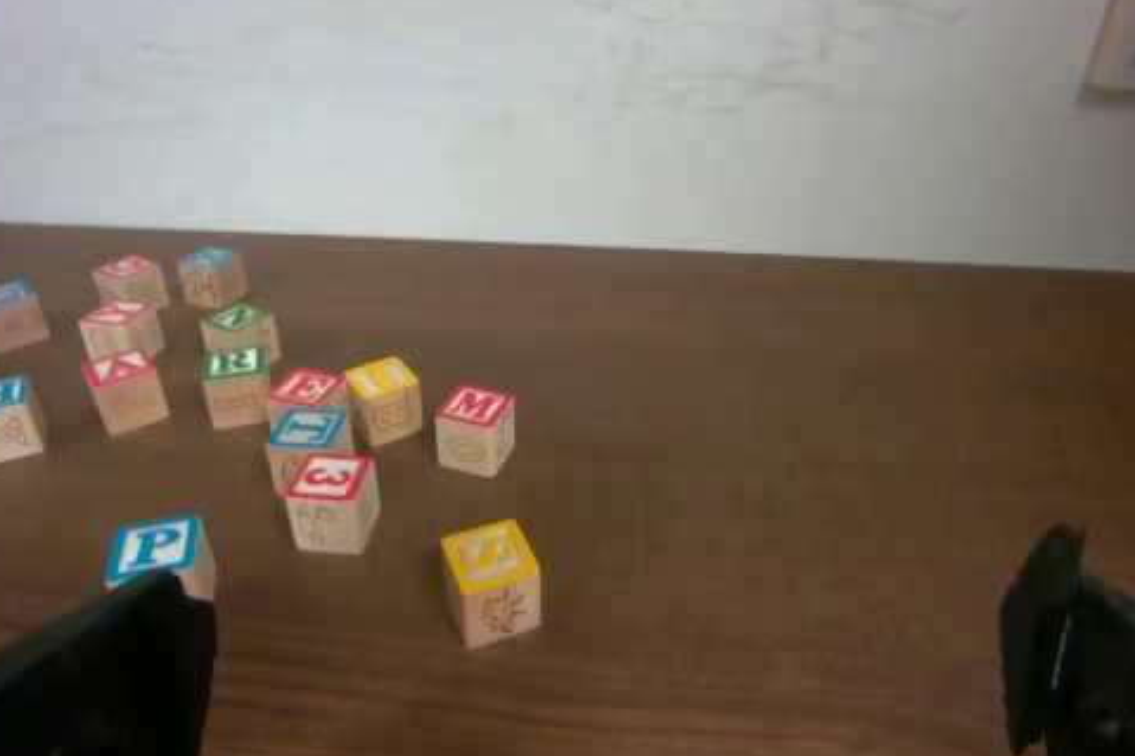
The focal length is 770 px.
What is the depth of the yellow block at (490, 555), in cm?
29.8
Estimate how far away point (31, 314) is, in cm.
47.7
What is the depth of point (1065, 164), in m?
0.578
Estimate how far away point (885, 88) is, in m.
0.559
